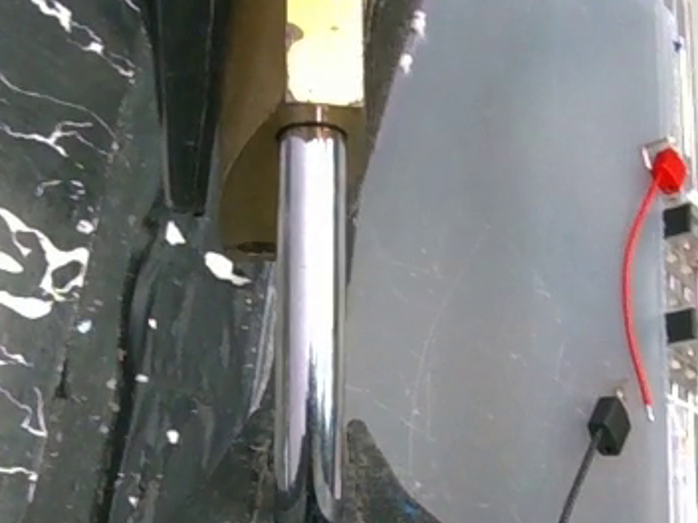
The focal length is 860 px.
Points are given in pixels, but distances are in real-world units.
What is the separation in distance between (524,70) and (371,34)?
1.981 feet

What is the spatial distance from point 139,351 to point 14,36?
0.149m

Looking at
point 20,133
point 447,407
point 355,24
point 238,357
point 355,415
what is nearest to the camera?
point 355,24

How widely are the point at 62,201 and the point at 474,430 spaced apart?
0.971 feet

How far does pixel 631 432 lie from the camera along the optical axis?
2.240 feet

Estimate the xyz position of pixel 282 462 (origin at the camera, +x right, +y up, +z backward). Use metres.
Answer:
(-0.008, -0.024, -0.099)

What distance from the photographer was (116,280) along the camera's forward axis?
1.271 feet

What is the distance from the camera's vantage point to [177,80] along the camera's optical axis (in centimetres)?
12.4

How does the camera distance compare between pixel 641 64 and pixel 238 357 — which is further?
pixel 641 64

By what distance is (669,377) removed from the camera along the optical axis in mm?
752

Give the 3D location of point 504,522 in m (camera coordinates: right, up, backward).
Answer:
(0.099, -0.167, -0.540)

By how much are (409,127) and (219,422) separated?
0.253 meters

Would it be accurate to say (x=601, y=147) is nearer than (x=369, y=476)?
No

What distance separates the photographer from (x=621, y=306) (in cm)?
72.3

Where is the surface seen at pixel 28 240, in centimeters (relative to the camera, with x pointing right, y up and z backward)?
(-13.5, 0.8, -35.8)

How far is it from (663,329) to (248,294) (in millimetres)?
465

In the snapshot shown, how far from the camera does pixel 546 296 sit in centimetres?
63.9

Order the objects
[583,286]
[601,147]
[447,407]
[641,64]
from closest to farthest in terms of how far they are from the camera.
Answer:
1. [447,407]
2. [583,286]
3. [601,147]
4. [641,64]

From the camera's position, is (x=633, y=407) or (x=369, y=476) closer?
(x=369, y=476)

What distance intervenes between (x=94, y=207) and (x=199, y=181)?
10.55 inches

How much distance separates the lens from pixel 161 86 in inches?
4.96

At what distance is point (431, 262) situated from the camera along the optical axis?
1.806 ft

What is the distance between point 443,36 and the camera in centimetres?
62.4
